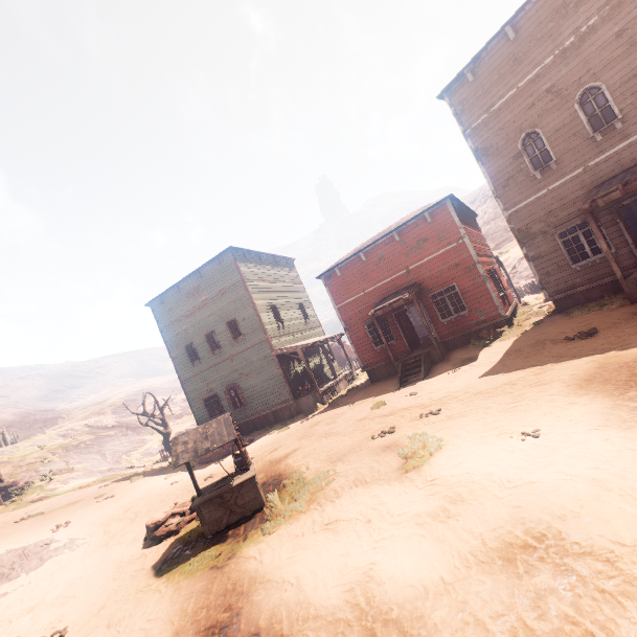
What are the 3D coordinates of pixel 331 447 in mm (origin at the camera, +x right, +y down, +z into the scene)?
(386, 3928, 10112)

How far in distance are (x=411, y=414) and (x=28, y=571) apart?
41.6 feet

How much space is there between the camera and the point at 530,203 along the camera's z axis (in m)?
13.5

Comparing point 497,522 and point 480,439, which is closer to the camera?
point 497,522

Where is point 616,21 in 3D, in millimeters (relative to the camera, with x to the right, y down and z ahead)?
(9342, -9291, 10495)

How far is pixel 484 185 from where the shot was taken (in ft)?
226

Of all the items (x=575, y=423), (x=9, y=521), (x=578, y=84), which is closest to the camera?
(x=575, y=423)

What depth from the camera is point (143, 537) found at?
9834 millimetres

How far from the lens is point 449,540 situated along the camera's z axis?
4.05 metres

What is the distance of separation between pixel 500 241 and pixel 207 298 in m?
41.6

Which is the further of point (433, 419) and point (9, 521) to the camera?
point (9, 521)

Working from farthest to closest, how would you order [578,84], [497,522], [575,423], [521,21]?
1. [521,21]
2. [578,84]
3. [575,423]
4. [497,522]

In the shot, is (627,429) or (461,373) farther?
(461,373)

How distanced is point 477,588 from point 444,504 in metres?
1.50

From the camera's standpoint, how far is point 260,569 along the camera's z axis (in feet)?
17.5

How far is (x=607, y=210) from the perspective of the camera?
38.7 ft

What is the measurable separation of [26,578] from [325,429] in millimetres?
10128

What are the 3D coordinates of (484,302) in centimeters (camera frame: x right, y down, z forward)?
(777, -71, 1551)

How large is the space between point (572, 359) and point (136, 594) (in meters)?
11.1

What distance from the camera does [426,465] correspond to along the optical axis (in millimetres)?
6142

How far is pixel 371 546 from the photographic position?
4.68m

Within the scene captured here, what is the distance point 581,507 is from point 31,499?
27777 millimetres

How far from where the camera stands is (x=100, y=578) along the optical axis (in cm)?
801
